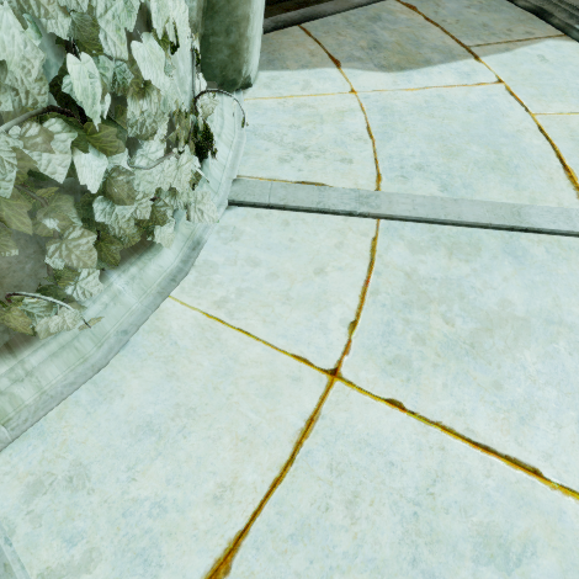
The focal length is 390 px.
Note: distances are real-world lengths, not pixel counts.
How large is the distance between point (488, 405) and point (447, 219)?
119 cm

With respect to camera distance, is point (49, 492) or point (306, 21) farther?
point (306, 21)

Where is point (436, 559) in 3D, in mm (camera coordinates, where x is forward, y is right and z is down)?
(1577, 565, 1042)

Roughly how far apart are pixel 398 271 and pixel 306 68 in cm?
241

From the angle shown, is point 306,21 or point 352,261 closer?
point 352,261

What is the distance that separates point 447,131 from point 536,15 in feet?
9.17

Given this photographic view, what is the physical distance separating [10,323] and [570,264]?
3001mm

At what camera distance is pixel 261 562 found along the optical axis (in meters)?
1.53

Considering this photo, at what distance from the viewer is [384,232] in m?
2.53

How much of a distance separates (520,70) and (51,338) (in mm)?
4544

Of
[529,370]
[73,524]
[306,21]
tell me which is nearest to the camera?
[73,524]

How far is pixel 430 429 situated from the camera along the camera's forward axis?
185 cm

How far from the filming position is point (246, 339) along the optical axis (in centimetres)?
205

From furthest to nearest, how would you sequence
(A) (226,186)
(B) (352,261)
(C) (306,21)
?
(C) (306,21) → (A) (226,186) → (B) (352,261)

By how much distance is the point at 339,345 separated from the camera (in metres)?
2.06

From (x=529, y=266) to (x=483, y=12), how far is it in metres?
3.83

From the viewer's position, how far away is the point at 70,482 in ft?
5.36

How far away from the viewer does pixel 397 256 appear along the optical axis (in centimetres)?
242

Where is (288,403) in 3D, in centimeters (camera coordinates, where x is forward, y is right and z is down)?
(188, -1, 54)

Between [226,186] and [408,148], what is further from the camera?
[408,148]

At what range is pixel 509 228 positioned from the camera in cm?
258

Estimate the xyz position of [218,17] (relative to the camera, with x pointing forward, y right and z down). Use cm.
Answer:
(261, -49, -185)

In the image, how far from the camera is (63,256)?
1.60 metres
